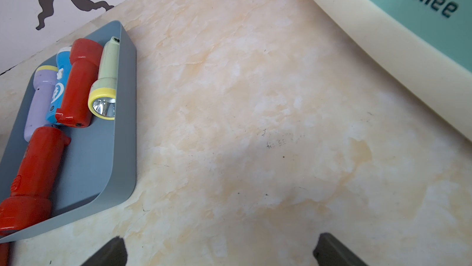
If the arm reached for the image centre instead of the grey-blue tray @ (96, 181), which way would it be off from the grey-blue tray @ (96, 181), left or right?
right
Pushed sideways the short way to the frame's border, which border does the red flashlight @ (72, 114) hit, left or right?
left
